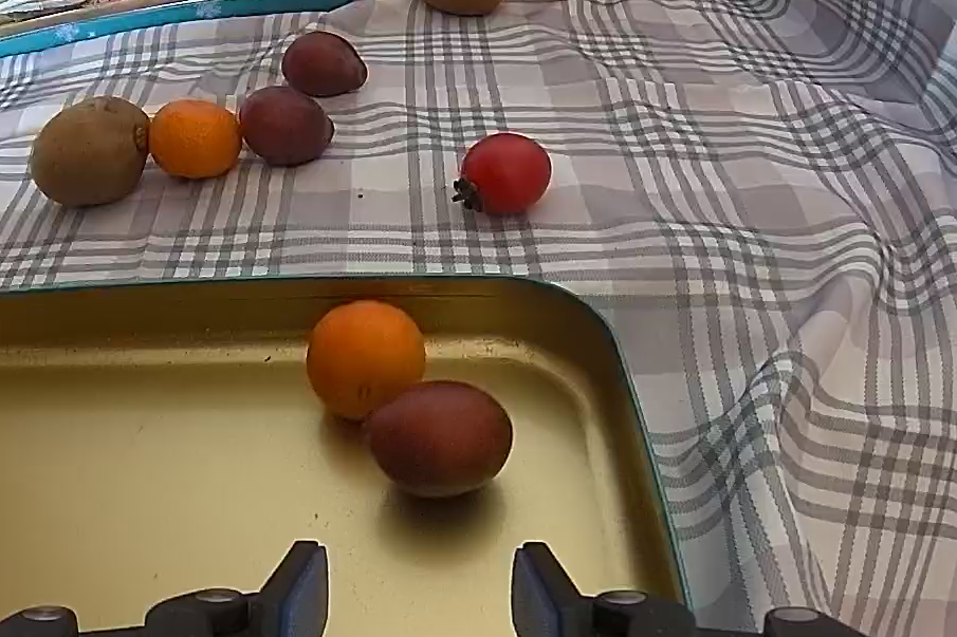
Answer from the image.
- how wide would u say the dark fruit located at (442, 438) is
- 39 millimeters.
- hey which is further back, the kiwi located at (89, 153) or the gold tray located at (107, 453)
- The kiwi.
